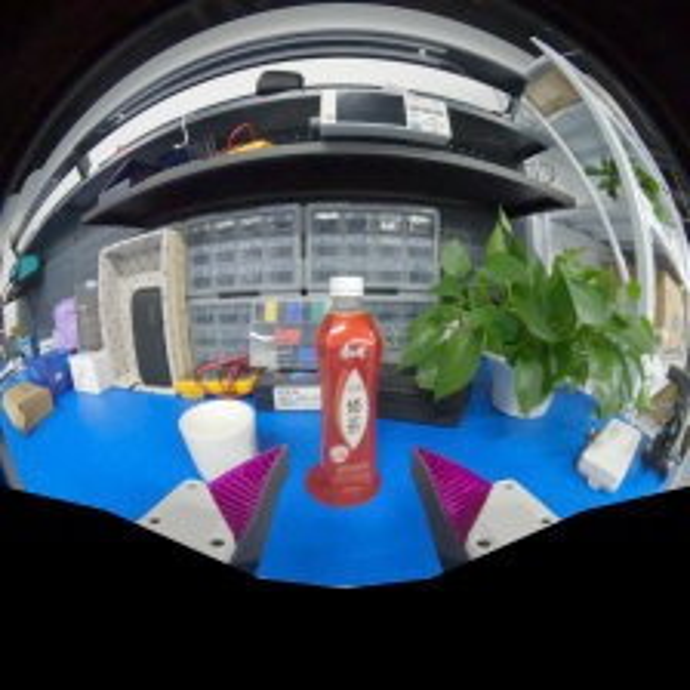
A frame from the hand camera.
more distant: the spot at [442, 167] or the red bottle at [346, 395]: spot at [442, 167]
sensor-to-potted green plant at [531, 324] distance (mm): 230
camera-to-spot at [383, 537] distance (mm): 201
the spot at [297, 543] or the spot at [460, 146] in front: spot at [297, 543]
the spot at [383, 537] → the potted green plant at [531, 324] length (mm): 256
